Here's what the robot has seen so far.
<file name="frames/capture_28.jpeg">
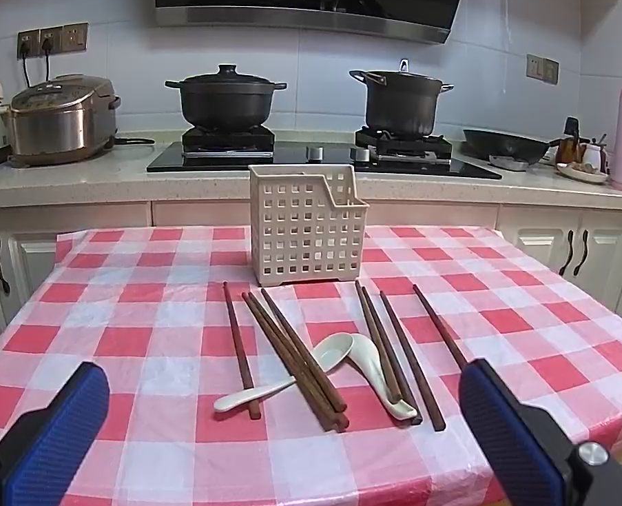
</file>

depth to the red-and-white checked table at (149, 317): 46.6 centimeters
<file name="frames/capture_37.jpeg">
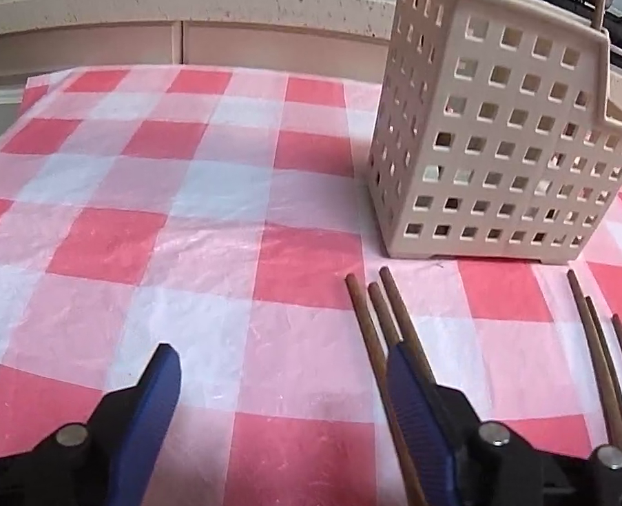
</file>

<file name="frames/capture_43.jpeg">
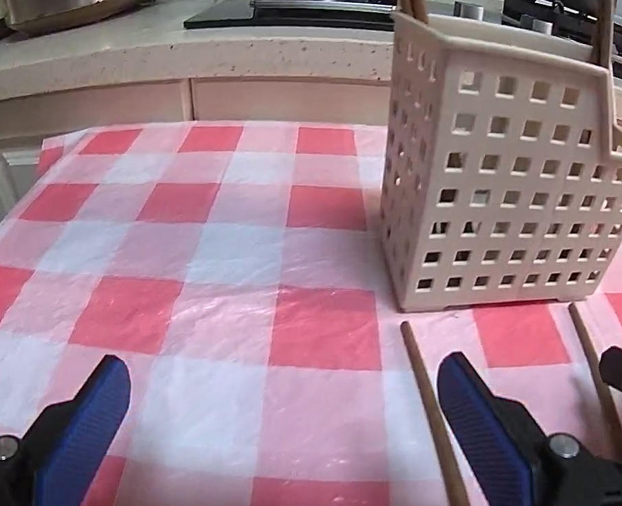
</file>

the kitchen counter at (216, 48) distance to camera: 37.3 centimeters
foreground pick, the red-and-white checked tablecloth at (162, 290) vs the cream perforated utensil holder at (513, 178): the cream perforated utensil holder
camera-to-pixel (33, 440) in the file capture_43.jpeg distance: 7.1 centimeters
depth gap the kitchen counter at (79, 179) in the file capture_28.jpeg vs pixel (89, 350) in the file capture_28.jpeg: 33.7 centimeters
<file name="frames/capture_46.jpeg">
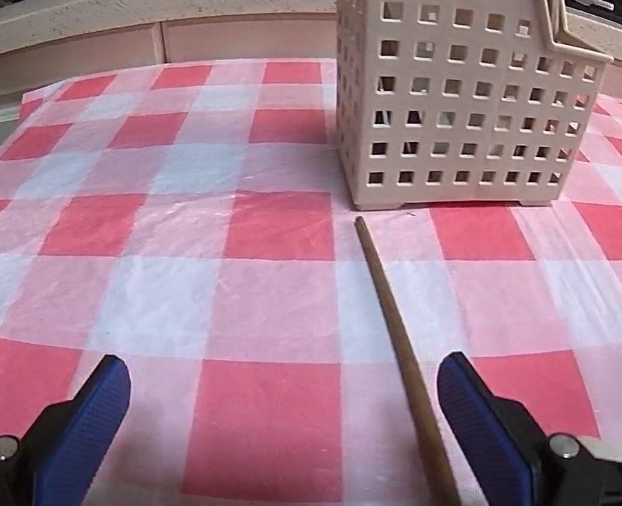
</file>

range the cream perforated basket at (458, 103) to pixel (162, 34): 35.3 centimeters
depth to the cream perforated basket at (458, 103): 19.5 centimeters
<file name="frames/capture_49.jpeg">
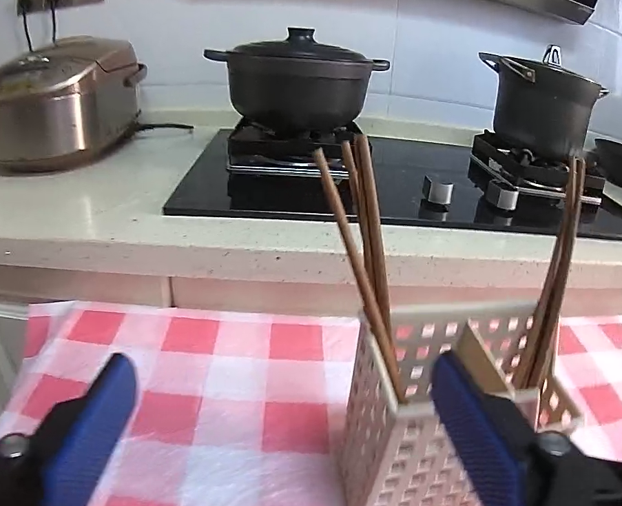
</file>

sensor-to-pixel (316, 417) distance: 35.8 centimeters
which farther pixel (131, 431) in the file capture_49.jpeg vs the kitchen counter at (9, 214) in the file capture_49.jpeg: the kitchen counter at (9, 214) in the file capture_49.jpeg
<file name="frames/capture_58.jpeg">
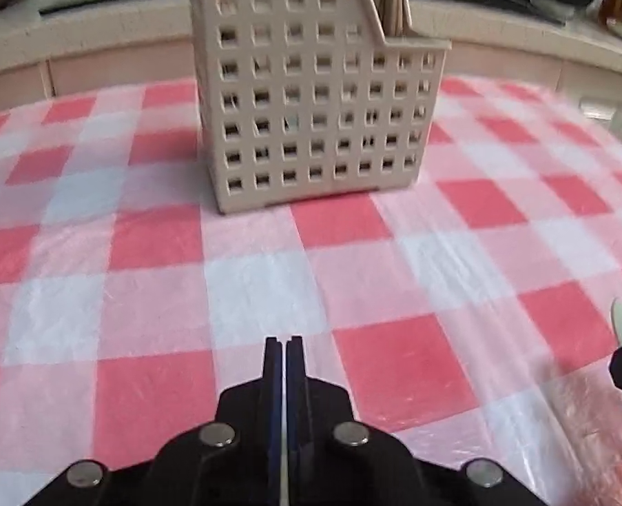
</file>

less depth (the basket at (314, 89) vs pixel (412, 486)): pixel (412, 486)
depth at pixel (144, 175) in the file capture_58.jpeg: 29.5 centimeters
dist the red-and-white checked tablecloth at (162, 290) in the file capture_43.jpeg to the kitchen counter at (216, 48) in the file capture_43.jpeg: 25.8 centimeters
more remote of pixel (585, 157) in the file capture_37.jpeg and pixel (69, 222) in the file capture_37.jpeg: pixel (69, 222) in the file capture_37.jpeg
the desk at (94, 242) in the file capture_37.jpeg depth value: 21.5 centimeters
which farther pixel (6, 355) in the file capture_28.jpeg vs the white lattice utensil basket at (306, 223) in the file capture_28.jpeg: the white lattice utensil basket at (306, 223) in the file capture_28.jpeg
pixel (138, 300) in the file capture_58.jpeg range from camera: 20.9 centimeters
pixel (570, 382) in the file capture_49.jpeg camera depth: 39.9 centimeters
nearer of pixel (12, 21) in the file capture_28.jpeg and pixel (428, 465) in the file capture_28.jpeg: pixel (428, 465) in the file capture_28.jpeg
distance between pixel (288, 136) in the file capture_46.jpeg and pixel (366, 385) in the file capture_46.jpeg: 20.0 centimeters
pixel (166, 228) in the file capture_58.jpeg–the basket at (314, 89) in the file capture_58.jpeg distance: 12.2 centimeters
